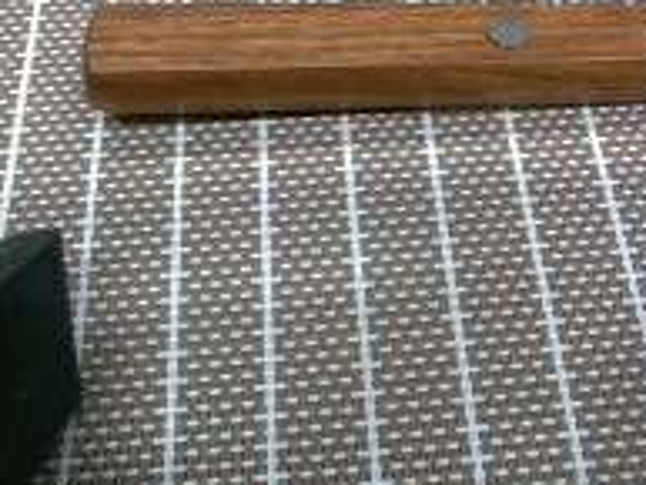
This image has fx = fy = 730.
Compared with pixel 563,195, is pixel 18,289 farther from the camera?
no
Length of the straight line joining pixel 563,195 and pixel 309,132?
About 0.040 meters apart.
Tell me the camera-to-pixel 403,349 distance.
0.098 meters or so.
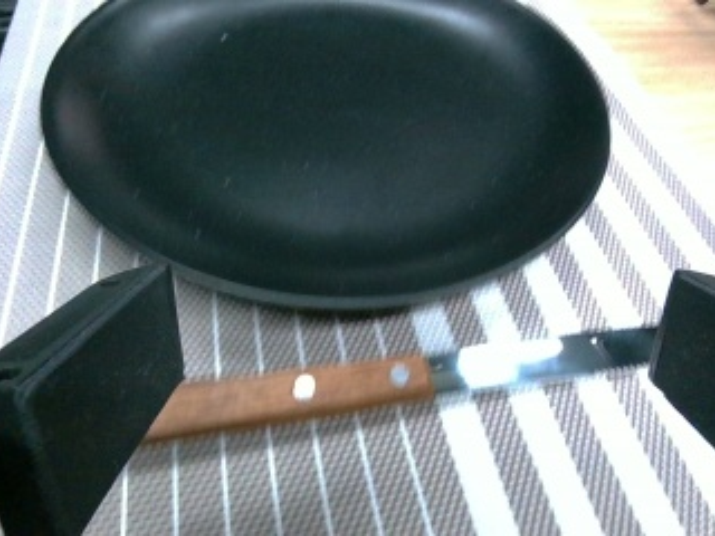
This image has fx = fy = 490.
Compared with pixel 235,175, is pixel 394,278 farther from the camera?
no
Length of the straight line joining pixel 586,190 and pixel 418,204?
About 0.058 meters apart.
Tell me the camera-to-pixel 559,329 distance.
0.163 meters or so.
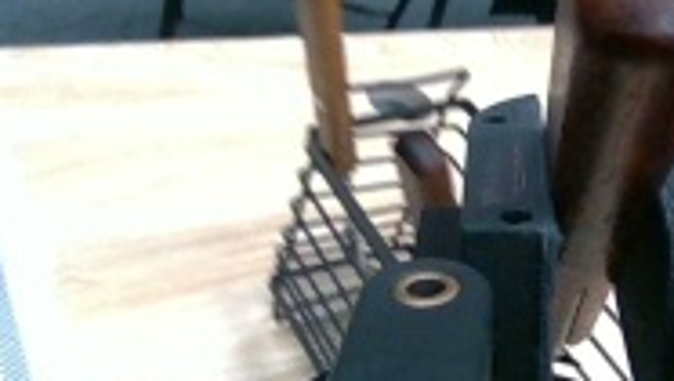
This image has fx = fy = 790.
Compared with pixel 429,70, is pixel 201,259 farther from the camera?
no
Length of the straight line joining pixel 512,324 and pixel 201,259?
About 0.358 meters apart.
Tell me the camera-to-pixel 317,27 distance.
0.262 meters or so.
